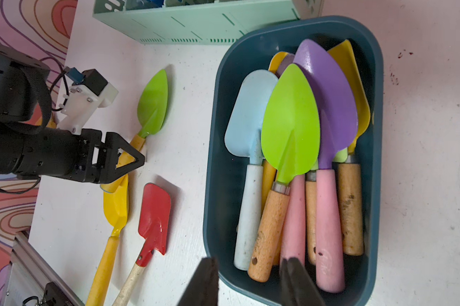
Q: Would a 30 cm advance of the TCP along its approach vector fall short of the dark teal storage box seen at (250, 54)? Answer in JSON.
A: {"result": false}
